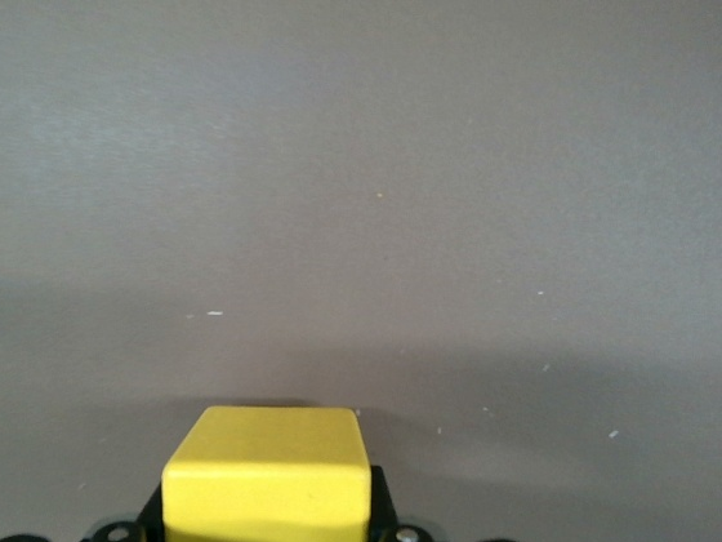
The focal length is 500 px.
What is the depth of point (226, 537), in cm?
12.1
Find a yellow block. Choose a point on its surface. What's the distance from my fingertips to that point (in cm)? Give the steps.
Where the fingertips would meet: pixel (279, 493), depth ≈ 16.4 cm
Yellow block: pixel (267, 484), depth ≈ 12.1 cm
Forward = object depth - fingertip depth = 12.1 - 16.4 = -4.3 cm
Right of the fingertips ≈ 0.0 cm
Down from the fingertips ≈ -1.8 cm
Total distance = √(forward² + right² + down²) = √((-4.3)² + 0.0² + (-1.8)²) = 4.7 cm
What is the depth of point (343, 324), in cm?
18.0
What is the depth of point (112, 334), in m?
0.18
